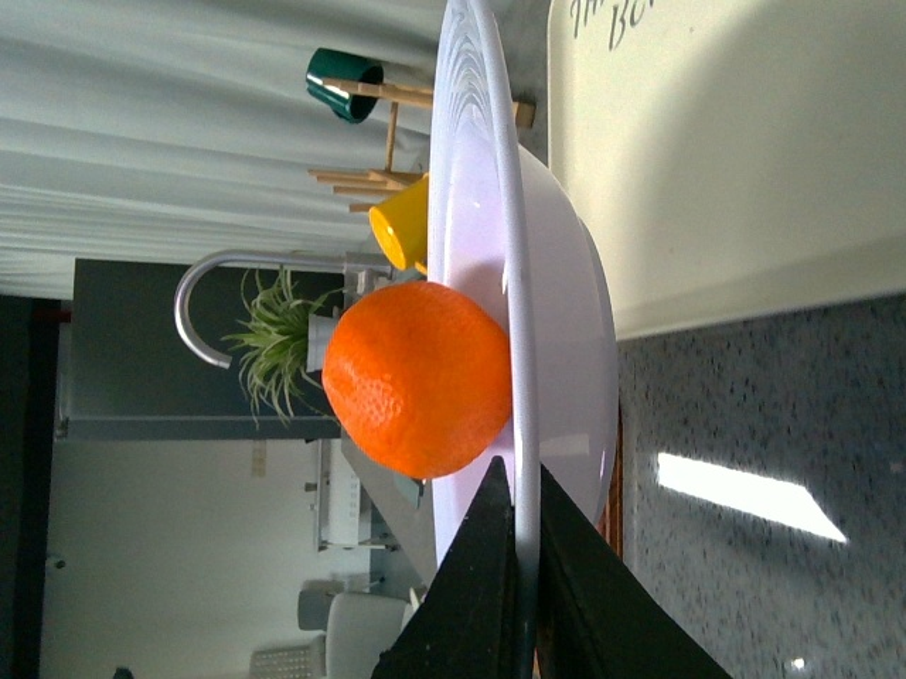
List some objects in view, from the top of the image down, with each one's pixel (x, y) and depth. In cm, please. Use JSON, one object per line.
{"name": "green mug", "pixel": [323, 64], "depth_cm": 64.0}
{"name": "white curtain", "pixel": [139, 130], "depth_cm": 81.7}
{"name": "yellow mug", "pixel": [398, 222], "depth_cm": 50.5}
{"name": "orange fruit", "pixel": [416, 374], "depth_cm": 14.4}

